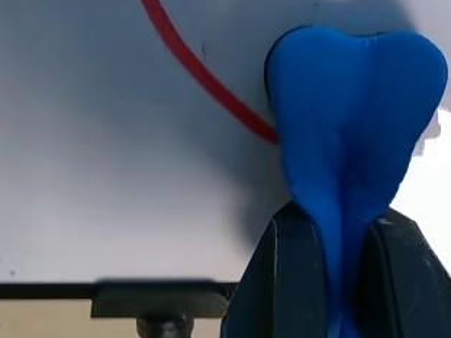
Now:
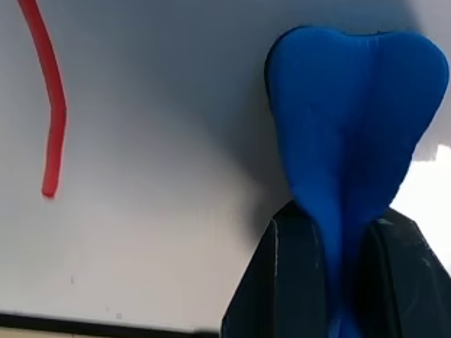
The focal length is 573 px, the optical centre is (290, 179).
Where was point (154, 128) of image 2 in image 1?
[12, 50]
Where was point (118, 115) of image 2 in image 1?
out of view
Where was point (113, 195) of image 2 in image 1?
out of view
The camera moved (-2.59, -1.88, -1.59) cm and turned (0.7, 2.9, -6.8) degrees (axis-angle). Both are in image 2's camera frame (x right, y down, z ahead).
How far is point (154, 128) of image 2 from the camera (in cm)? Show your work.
Same point in image 1: (12, 50)
Lens distortion: small
Corrected for the turn = (12, 50) rotated by (-0.7, -2.9, 6.8) degrees = (-6, 20)
Parallax in x = -6 - 154 = -160 px
Pixels from centre = -6 - 290 = -296 px
Depth = (focal length * move right - pixels from centre * move ahead) / parallax = (573 * (-2.59) - (-296) * (-1.59)) / (-160) = (-1484.07 - 470.64) / (-160) = -1954.71 / (-160) = 12.2 cm
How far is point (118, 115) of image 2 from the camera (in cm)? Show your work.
Same point in image 1: out of view, so can't triangulate
Depth: about 11.9 cm
